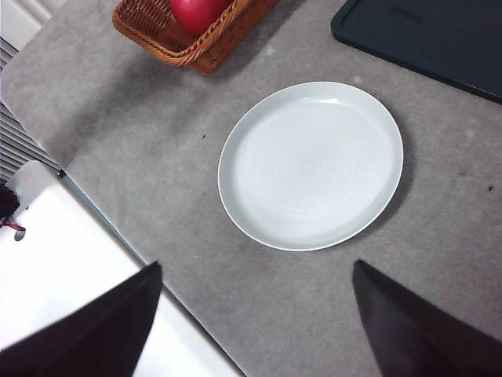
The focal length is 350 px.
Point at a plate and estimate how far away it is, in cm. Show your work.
Location: (310, 165)
Opposite edges: (218, 166), (402, 166)
Size in pixels = 402 - 218 = 184 px
Actual size ≈ 18.5 cm
Depth = focal length · actual size / size in pixels = 350 · 18.5 / 184 = 35.2 cm
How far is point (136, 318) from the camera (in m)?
0.102
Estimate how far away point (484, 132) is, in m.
0.318
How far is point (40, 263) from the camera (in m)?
0.446
